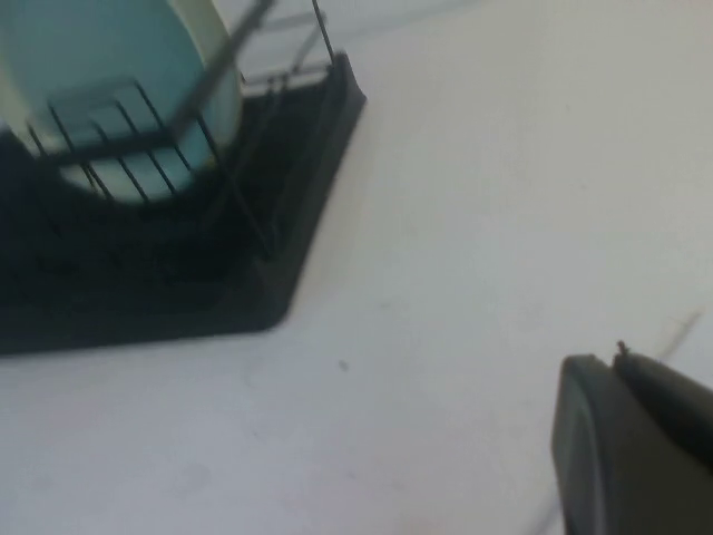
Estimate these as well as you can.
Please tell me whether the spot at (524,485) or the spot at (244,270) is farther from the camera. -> The spot at (244,270)
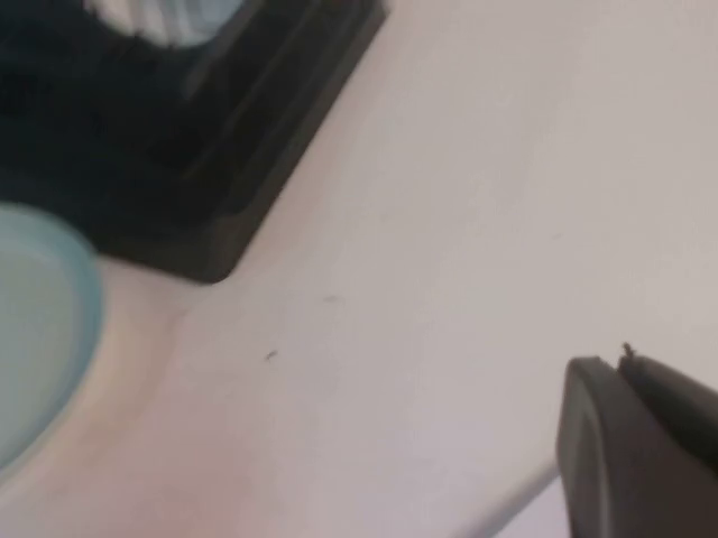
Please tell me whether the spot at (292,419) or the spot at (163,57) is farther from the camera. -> The spot at (163,57)
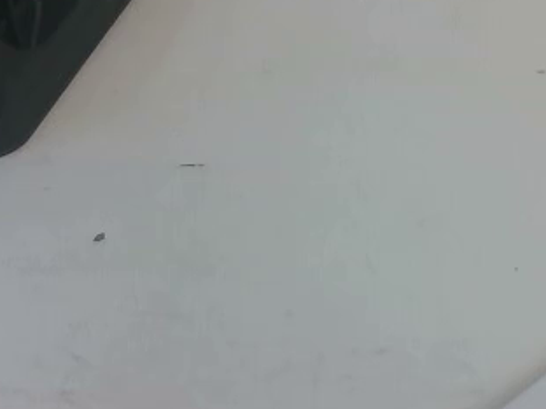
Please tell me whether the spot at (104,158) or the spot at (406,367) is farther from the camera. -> The spot at (104,158)
